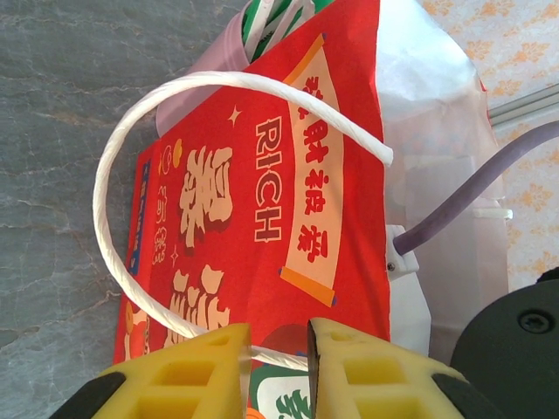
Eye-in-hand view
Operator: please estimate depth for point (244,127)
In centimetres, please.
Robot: That's 18.8 cm.
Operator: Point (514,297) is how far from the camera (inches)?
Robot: The depth is 3.2 in.
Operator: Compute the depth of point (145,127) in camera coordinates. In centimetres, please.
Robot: 35.4 cm from the camera.
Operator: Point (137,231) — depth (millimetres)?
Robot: 300 mm.
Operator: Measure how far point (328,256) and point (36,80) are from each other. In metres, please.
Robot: Looks like 0.314 m.
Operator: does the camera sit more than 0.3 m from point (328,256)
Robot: no
